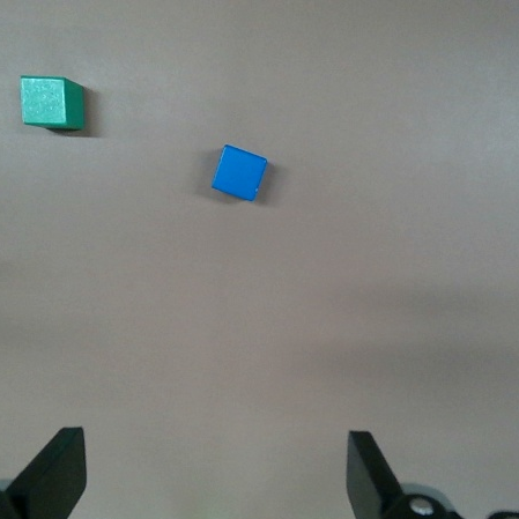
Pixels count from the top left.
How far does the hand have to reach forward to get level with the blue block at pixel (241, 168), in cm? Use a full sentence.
Moving straight along its axis, the tool tip reaches the level of the blue block at pixel (241, 168) after 34.8 centimetres.

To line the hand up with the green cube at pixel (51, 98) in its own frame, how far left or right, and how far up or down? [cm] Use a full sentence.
To center the green cube at pixel (51, 98) on the tool axis, the gripper moves 19.9 centimetres left and 21.5 centimetres up.

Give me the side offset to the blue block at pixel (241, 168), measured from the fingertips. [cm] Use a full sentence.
Measured sideways from the fingers, the position of the blue block at pixel (241, 168) is 0.4 centimetres right.

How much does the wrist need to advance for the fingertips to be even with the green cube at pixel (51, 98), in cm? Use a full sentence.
Along where the gripper points, the separation between its tips and the green cube at pixel (51, 98) is 34.1 centimetres.

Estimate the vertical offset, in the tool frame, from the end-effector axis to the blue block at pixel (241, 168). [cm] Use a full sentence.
From the hand camera's perspective, the blue block at pixel (241, 168) is offset from the gripper centerline by 14.3 centimetres up.

